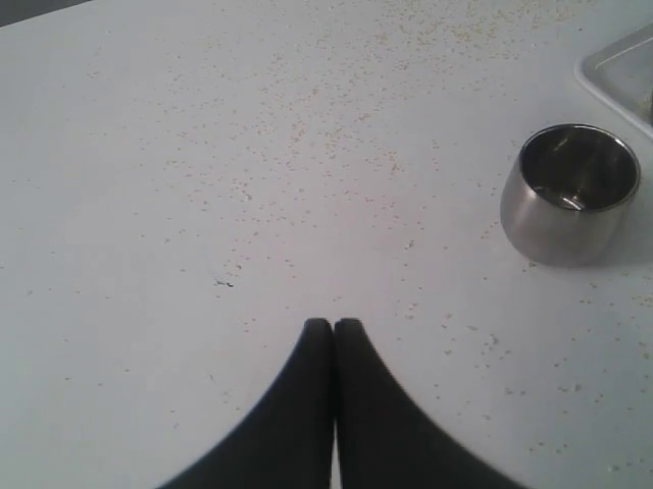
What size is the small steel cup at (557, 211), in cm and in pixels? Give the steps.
Physical span ≈ 9.0 cm
Endpoints: (533, 261), (599, 129)
Apparent span = √((599 − 533)² + (261 − 129)²) = 148 px
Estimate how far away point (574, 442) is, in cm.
28.3
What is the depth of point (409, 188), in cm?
39.6
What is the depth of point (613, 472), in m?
0.273
